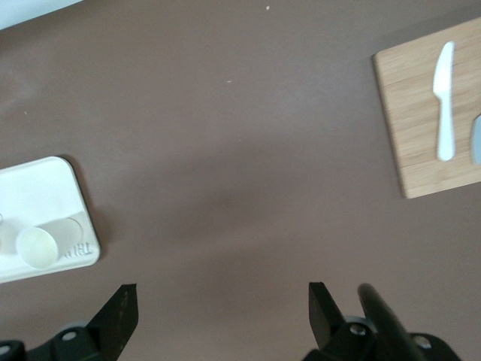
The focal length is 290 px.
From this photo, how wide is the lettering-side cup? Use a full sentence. The lettering-side cup is roughly 2.7 in across.
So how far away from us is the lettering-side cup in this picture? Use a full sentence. The estimated depth of the lettering-side cup from the camera is 19.4 in.
